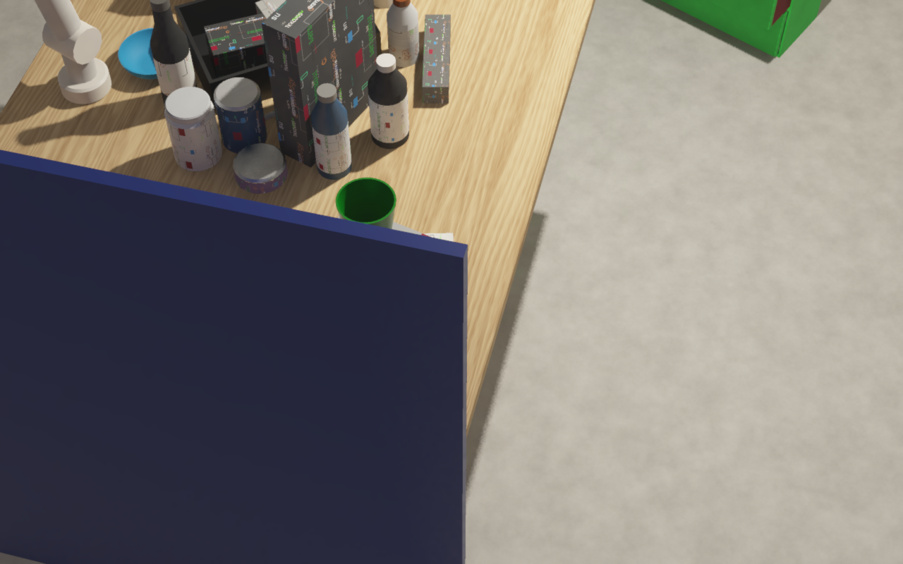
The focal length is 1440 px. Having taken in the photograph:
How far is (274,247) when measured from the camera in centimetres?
170.4

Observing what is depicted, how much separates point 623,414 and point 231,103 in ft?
3.60

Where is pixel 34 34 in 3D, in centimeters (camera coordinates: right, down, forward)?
(-104.0, -61.8, 358.2)

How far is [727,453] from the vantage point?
2.86 metres

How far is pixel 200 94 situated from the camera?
7.421ft

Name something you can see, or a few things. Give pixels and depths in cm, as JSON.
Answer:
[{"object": "bottle", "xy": [331, 135], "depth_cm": 223.5}]

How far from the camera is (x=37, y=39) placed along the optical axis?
357.0 centimetres

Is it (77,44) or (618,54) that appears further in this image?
(618,54)

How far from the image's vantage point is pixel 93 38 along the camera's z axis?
2.34 meters

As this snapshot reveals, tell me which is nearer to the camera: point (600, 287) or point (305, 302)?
point (305, 302)

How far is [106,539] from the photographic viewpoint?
2551mm

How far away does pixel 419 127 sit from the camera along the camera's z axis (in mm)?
2388

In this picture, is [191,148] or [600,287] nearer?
[191,148]

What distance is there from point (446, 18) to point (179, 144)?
1.732 feet

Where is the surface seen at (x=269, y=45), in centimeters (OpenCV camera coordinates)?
(-27.3, -35.5, 215.6)

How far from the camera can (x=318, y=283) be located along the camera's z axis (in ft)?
5.71

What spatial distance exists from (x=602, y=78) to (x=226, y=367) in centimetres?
177.3

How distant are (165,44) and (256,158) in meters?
0.23
